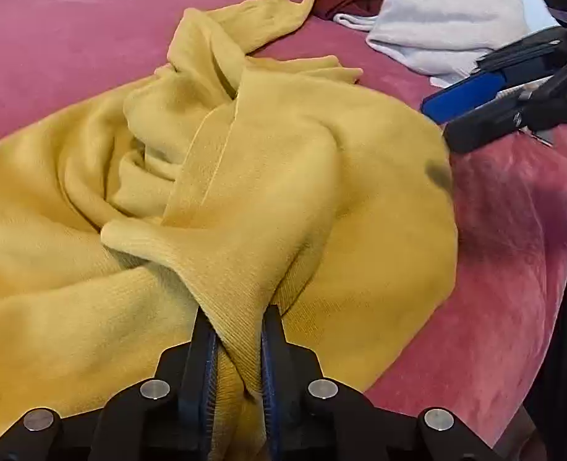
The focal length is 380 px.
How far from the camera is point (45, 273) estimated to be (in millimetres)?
136

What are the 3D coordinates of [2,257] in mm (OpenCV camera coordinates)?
(-119, 13, 133)

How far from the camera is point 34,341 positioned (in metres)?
0.11

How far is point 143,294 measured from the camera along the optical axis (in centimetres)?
12.6

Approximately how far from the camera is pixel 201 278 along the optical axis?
11.0 centimetres

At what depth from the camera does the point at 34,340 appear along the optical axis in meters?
0.12

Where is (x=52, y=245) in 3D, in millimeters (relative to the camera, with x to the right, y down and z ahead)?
(-94, 7, 139)

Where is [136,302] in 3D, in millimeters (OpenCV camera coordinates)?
(-50, 25, 125)

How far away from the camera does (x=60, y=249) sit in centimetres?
14.0

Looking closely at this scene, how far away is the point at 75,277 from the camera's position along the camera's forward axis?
0.14 m

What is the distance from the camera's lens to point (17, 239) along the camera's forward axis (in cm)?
13.6

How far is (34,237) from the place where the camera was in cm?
13.8
